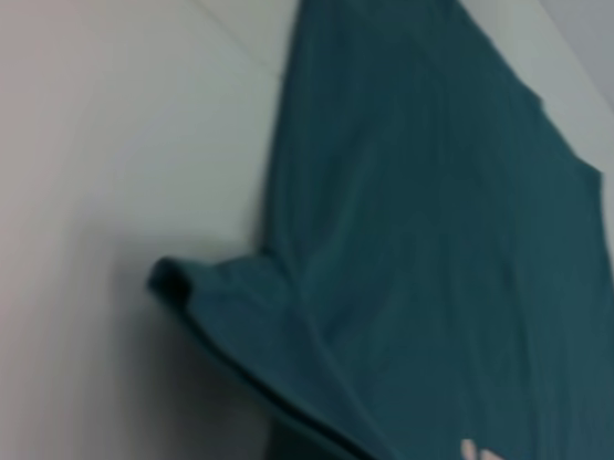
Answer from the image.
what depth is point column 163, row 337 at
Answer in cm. 25.4
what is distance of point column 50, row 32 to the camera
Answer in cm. 26.3
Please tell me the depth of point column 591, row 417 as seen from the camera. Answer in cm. 55.6
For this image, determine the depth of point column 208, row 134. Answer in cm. 31.5
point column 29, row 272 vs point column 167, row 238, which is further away point column 167, row 238
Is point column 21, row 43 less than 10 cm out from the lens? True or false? False.
